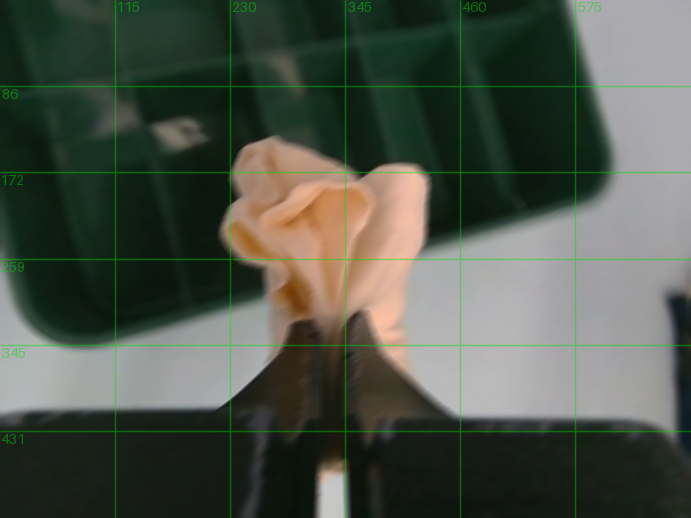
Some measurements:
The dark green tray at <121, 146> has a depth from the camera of 29.0 cm.
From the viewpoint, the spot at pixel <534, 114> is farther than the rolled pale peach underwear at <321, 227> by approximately 18.0 cm.
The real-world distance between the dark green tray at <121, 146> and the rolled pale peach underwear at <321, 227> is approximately 20.8 cm.
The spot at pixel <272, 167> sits 14.1 cm from the camera.
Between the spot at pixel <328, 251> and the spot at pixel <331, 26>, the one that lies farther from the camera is the spot at pixel <331, 26>.
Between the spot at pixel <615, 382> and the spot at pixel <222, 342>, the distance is 28.7 cm.
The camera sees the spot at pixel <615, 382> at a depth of 37.0 cm.
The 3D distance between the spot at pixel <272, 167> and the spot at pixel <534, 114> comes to 23.2 cm.
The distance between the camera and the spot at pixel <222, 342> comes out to 30.0 cm.
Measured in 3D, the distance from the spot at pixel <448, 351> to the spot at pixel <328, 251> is 22.7 cm.
